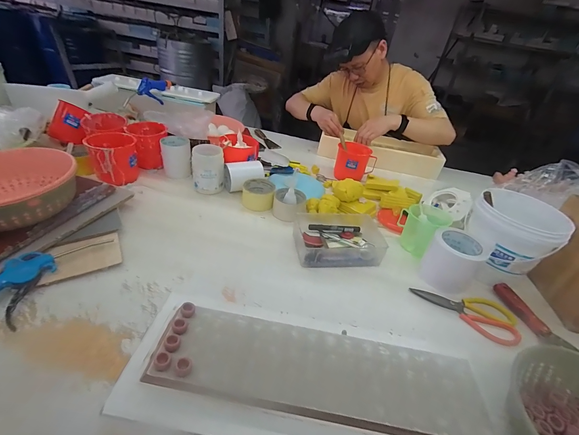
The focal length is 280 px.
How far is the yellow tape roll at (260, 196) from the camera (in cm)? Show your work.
Edges: (241, 194), (274, 194)
Real span ≈ 9.0 cm
Span in pixels = 274 - 241 = 33 px
Depth = focal length × real span / span in pixels = 280 × 9.0 / 33 = 76.4 cm
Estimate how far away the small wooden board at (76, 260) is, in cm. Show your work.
Edges: (37, 285), (122, 260)
Real span ≈ 17.0 cm
Span in pixels = √((122 - 37)² + (285 - 260)²) = 89 px
Depth = focal length × real span / span in pixels = 280 × 17.0 / 89 = 53.5 cm
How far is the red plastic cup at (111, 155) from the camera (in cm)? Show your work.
Edges: (83, 144), (136, 144)
Real span ≈ 14.5 cm
Span in pixels = 136 - 83 = 53 px
Depth = focal length × real span / span in pixels = 280 × 14.5 / 53 = 76.6 cm
